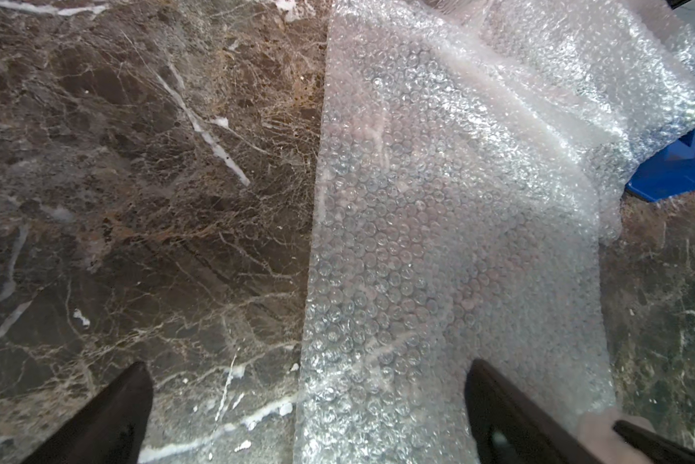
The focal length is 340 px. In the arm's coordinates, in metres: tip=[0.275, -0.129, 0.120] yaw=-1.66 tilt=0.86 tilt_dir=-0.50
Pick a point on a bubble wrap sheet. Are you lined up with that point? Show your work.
Bubble wrap sheet: pixel (452, 273)
Where the gripper would land if lowered straight down: (226, 340)
Error right in the image ≈ 0.176 m
Error up in the image ≈ 0.039 m
Image right, in the arm's axes = (cos(yaw), sin(yaw)) = (cos(-1.66), sin(-1.66)) = (-0.089, -0.996)
Image up, in the arm's axes = (-sin(yaw), cos(yaw)) = (0.996, -0.089)
Move = error right * image right + error up * image up = 0.176 * (-0.089, -0.996) + 0.039 * (0.996, -0.089) = (0.023, -0.179) m
Goal = tip + move = (0.275, -0.129) + (0.023, -0.179) = (0.298, -0.308) m
Length of the move = sqrt(0.023^2 + (-0.179)^2) = 0.180 m
Lined up (within 0.02 m)? 0.180 >= 0.02, so no
